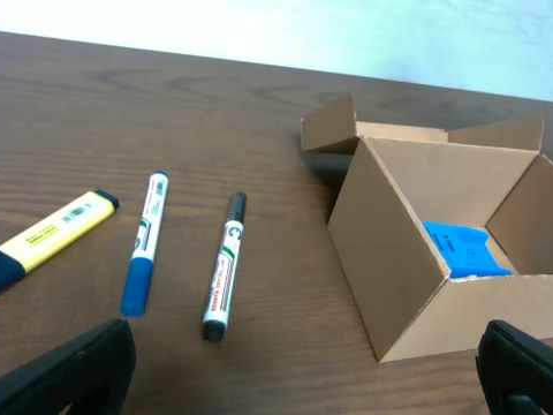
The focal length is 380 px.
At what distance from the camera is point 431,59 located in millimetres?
659

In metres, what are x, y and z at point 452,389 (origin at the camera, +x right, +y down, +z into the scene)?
(0.122, 0.126, 0.250)

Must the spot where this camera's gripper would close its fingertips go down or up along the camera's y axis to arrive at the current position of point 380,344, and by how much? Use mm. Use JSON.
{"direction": "down", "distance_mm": 61}

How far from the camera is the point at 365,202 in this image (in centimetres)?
27.4

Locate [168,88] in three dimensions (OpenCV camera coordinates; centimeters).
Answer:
(-13.5, -15.1, 48.4)

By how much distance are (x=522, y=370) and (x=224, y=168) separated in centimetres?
33.6

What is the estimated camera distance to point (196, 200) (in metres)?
0.34

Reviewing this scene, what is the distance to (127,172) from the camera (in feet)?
1.16

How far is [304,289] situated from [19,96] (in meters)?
0.36

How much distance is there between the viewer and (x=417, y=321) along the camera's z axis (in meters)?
0.22

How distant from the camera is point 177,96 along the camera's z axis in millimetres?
472

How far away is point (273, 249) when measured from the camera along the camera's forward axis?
31.7 centimetres

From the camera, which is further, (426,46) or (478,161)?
(426,46)

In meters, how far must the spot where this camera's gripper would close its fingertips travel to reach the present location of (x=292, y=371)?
0.16

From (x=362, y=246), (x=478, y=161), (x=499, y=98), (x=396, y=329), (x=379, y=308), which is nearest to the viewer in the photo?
(x=396, y=329)

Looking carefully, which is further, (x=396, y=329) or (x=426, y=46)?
(x=426, y=46)

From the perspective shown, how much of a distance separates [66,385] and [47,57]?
0.52 metres

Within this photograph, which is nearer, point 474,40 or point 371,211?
point 371,211

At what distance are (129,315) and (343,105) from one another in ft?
0.73

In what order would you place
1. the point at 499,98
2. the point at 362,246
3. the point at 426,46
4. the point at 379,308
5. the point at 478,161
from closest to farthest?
the point at 379,308 → the point at 362,246 → the point at 478,161 → the point at 426,46 → the point at 499,98

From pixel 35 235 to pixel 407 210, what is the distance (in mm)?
247

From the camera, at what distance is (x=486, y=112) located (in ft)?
2.16

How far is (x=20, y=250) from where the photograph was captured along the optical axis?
254 mm

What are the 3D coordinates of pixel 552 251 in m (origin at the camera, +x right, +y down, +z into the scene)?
(0.248, 0.040, 0.316)

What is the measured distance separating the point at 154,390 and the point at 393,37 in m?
0.62

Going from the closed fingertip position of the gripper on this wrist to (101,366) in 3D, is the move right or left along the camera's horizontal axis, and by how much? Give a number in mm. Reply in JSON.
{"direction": "left", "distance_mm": 45}

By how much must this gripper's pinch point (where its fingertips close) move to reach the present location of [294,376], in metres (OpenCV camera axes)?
(0.006, 0.074, 0.144)
